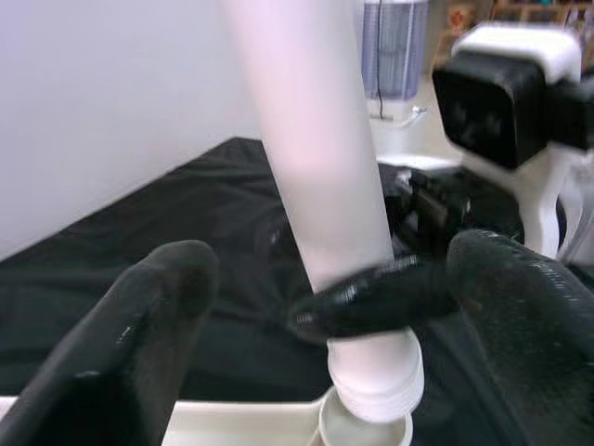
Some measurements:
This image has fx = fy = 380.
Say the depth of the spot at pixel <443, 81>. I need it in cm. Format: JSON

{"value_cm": 13.7}

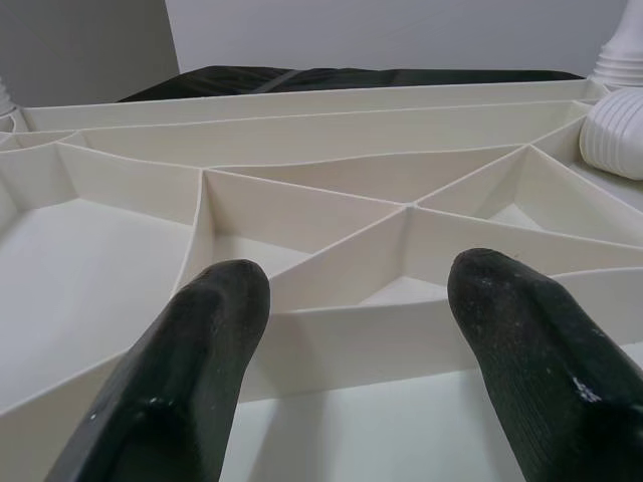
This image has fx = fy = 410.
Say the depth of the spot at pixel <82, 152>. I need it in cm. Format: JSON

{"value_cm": 19.8}

